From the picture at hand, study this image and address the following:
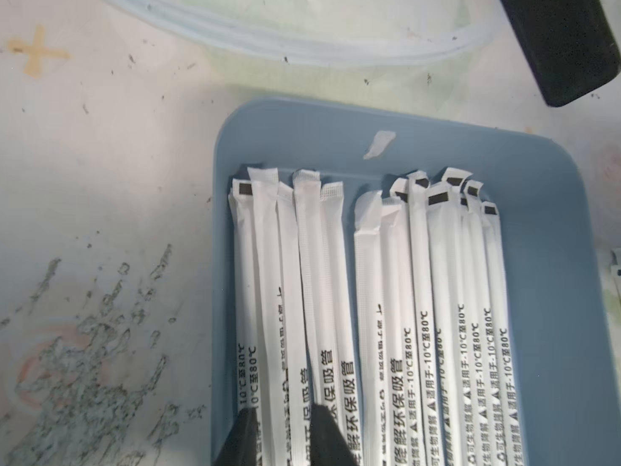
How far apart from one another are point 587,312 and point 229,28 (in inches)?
8.92

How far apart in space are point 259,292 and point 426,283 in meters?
0.089

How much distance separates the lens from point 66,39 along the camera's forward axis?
0.411ft

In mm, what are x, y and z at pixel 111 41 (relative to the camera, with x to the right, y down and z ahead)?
(-96, -85, 132)

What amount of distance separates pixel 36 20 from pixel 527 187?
0.258 metres

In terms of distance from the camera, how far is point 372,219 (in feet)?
0.480

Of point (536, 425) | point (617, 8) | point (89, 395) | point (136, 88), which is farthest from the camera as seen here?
point (617, 8)

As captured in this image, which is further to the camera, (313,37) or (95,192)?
(313,37)

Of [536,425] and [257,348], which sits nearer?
[257,348]

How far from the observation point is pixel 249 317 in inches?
4.63

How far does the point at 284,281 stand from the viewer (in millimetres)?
127

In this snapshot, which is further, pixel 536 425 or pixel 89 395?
pixel 536 425

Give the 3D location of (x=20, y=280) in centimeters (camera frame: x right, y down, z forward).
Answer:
(-11.8, 1.8, 10.4)

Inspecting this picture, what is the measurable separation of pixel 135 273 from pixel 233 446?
83mm

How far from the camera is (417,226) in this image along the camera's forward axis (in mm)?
157

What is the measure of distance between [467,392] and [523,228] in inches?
3.68

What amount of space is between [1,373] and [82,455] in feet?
0.144

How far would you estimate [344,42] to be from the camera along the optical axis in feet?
0.586

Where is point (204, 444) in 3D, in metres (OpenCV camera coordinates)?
(-0.046, 0.086, 0.115)

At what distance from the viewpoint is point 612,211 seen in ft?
0.780

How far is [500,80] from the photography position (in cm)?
22.0

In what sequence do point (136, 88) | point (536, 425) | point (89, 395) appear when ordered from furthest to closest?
point (536, 425) → point (136, 88) → point (89, 395)

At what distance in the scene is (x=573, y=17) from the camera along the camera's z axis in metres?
0.211
